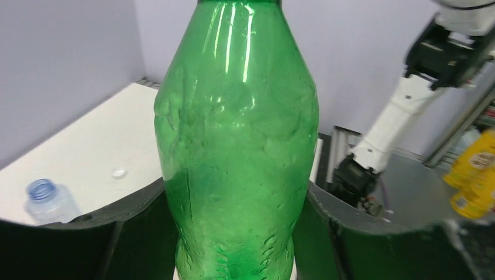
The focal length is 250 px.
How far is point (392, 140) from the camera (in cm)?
47.4
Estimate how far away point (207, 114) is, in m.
0.071
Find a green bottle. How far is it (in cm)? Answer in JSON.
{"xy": [236, 102], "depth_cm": 7.0}
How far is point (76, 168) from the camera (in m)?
0.607
